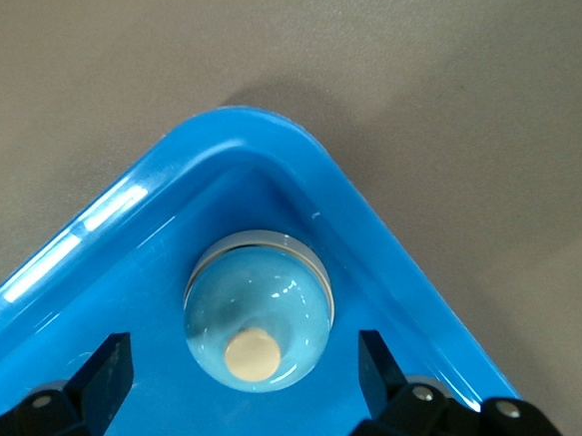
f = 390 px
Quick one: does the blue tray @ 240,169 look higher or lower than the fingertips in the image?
Higher.
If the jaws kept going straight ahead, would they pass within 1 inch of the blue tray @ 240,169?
Nope.
